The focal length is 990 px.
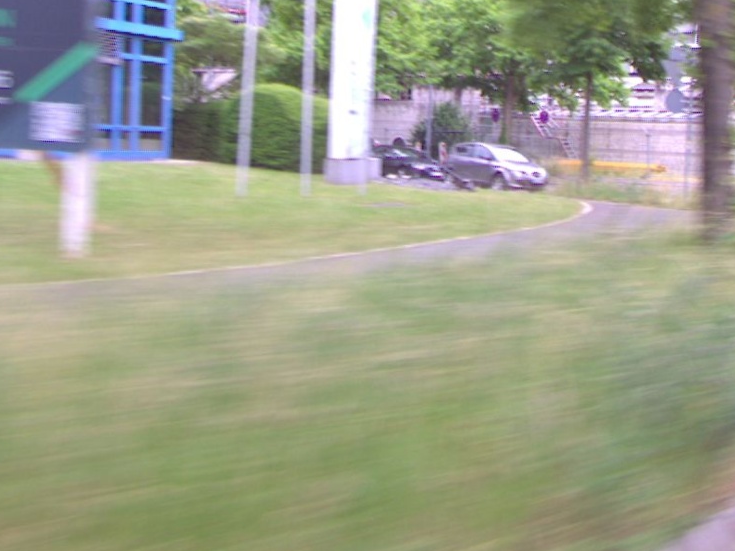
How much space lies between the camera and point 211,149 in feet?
99.8

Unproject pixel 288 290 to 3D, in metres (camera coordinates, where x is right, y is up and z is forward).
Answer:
(-0.45, -0.08, 5.76)

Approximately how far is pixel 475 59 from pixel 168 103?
19.9m

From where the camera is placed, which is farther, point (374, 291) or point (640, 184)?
point (640, 184)

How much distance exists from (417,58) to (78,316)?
120 ft

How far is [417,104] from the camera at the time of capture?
57.1 m

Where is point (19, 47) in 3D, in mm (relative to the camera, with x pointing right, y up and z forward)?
(-3505, 2222, 10077)

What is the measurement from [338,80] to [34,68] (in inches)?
545

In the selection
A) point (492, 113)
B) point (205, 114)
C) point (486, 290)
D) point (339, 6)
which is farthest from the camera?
point (492, 113)

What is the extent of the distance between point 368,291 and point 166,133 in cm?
2684

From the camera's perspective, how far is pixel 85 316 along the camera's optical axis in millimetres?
4903

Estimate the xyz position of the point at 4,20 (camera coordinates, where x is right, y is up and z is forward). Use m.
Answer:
(-3.66, 2.49, 10.06)

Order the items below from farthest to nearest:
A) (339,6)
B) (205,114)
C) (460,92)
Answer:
(460,92) > (205,114) > (339,6)

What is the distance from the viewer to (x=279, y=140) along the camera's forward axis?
85.1 ft

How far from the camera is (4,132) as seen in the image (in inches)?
402

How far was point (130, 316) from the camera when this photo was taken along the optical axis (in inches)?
206

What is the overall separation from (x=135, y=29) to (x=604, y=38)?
40.2 feet

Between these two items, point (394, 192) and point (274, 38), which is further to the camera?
point (274, 38)

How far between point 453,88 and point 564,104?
929 centimetres

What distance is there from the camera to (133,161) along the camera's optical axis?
22628 millimetres

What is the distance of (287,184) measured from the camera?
21.1 metres

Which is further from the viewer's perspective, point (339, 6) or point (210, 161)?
point (210, 161)

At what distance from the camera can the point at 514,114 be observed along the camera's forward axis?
54023 mm
